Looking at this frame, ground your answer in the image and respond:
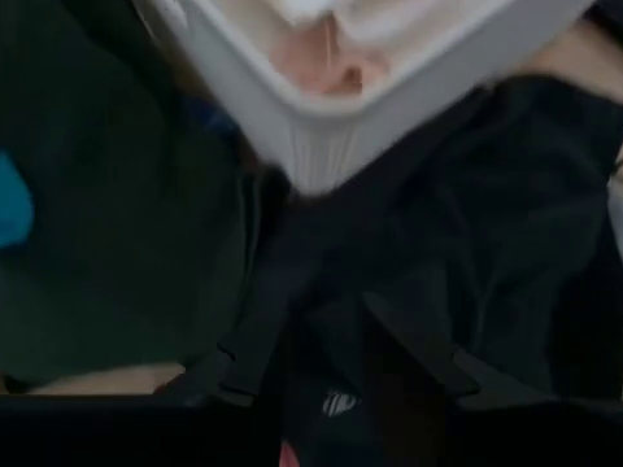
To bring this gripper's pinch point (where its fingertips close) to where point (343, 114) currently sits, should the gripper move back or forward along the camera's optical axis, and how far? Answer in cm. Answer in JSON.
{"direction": "forward", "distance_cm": 5.3}

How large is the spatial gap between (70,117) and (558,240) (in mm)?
311

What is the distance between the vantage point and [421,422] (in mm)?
69

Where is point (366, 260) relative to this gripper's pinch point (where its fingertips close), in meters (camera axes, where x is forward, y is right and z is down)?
(0.157, 0.031, -0.002)

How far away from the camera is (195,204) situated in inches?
11.66

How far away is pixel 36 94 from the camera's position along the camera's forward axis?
23.1 cm

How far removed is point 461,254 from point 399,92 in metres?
0.134

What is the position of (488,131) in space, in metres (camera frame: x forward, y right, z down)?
(0.305, 0.124, -0.072)

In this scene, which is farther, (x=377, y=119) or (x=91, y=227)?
(x=91, y=227)

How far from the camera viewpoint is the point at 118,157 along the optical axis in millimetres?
266

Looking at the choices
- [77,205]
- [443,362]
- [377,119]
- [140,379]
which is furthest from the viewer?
[140,379]

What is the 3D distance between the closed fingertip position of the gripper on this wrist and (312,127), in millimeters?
91

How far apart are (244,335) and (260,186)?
0.660ft

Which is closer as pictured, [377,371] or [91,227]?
[377,371]

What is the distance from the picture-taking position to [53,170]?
0.813 ft

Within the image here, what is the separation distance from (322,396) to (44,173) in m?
0.229

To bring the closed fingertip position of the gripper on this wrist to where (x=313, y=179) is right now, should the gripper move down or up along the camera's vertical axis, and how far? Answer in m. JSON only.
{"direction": "up", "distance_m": 0.051}

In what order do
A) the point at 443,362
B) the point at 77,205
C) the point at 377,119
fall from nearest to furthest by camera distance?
the point at 443,362
the point at 377,119
the point at 77,205

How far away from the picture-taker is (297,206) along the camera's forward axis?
0.281 meters

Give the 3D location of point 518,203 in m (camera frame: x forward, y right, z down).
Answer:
(0.292, 0.138, -0.021)

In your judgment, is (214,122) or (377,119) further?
(214,122)

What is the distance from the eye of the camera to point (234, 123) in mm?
320

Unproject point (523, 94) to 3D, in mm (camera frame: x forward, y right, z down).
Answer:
(322, 156, -103)

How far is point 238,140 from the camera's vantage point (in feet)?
1.085

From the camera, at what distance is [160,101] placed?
0.942 feet

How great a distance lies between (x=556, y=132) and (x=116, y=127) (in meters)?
0.303

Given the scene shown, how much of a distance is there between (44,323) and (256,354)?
242 millimetres
